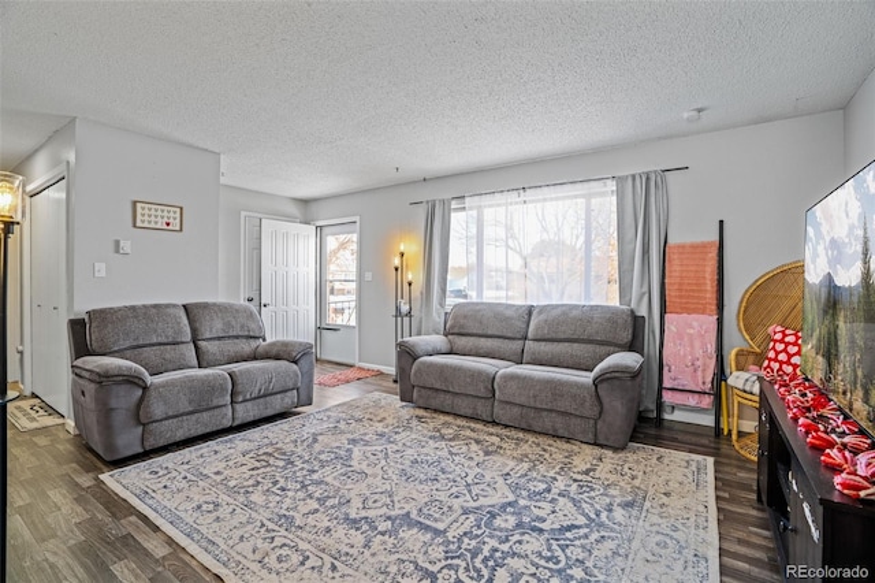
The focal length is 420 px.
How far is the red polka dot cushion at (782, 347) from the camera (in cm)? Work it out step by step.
Edges: (781, 325), (781, 376)
Real size: about 36.4 cm
Apparent size = 376 - 325 = 51 px
Distance = focal length * real size / apparent size = 420 * 36.4 / 51 = 299.8 cm
